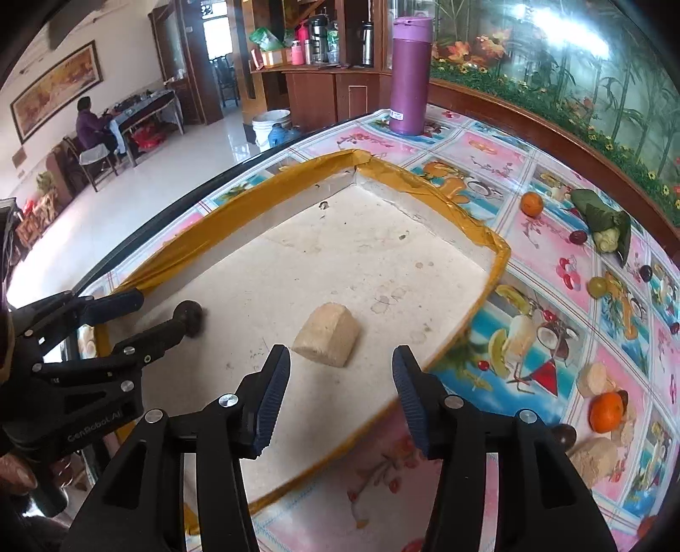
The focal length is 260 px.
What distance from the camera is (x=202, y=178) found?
1.84 meters

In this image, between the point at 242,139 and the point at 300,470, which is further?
the point at 242,139

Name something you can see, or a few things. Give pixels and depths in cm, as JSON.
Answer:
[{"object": "dark fruit", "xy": [191, 316], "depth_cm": 17.1}, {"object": "tray", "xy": [272, 180], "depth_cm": 21.3}]

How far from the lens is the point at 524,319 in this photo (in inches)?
6.93

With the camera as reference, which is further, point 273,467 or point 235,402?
point 273,467

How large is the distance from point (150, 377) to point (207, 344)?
0.06 m

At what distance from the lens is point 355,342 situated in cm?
17.3

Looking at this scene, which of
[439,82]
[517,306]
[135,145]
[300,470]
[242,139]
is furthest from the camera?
[135,145]

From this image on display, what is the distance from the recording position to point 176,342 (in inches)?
5.64

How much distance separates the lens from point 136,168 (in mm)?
2276

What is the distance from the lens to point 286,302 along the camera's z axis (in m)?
0.20

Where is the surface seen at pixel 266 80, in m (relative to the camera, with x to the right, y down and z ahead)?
(-0.544, -1.543, 1.486)

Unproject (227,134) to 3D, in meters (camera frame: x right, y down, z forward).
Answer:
(-1.267, -1.715, 2.454)

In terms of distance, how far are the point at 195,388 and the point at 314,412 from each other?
87 mm

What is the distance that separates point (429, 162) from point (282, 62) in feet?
5.71

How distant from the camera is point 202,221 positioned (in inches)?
7.44

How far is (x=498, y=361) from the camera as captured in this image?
15.9cm

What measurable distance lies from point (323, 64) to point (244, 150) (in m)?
1.24
